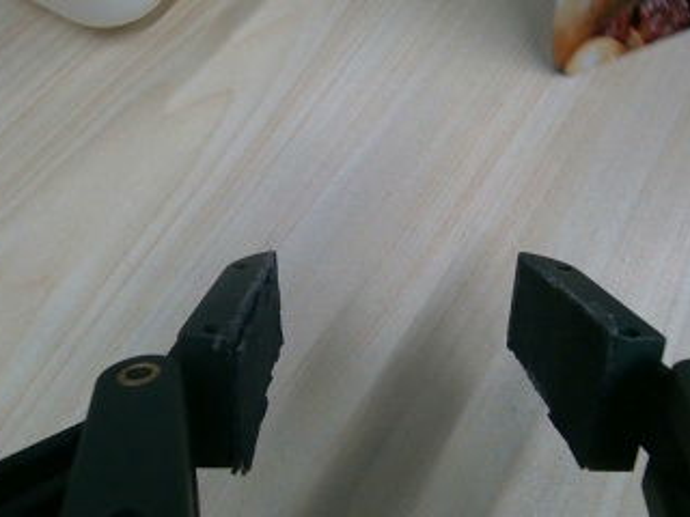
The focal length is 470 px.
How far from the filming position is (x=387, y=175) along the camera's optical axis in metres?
0.145

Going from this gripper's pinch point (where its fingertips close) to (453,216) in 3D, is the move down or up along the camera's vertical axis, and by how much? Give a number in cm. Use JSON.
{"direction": "up", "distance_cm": 2.0}

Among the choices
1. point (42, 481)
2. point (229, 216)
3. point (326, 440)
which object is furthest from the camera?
point (229, 216)

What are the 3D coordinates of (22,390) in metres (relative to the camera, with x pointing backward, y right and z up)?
(-0.128, -0.088, -0.036)

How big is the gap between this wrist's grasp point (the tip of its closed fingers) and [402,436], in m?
0.039

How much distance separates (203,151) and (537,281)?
0.368 ft

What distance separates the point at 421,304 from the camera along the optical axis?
0.431 ft

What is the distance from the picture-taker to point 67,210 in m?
0.146

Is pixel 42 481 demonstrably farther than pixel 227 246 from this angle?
No

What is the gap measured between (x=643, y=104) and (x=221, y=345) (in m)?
0.155

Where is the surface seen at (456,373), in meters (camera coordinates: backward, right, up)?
(-0.124, 0.030, -0.031)

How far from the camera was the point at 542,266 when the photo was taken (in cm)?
8.4

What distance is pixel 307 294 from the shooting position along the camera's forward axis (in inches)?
5.27

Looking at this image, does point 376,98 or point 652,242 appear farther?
point 376,98

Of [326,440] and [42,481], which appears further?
[326,440]

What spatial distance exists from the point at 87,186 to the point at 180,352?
104 millimetres

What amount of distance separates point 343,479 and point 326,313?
0.141ft

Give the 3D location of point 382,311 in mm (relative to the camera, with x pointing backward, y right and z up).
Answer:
(-131, 11, -15)

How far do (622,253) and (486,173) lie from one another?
0.046 meters

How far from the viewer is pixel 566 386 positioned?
7.6 centimetres

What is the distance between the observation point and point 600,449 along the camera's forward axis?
0.069 meters

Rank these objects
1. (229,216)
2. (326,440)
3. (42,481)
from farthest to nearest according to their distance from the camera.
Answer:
(229,216)
(326,440)
(42,481)

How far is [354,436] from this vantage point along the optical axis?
120 millimetres

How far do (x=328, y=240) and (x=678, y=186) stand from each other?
0.108 metres

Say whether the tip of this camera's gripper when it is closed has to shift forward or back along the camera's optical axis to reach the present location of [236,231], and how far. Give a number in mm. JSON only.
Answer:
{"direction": "forward", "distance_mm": 28}

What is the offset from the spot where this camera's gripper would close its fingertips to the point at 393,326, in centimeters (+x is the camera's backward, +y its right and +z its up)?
(-1.6, 0.1, -1.1)

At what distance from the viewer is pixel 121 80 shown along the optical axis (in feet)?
0.532
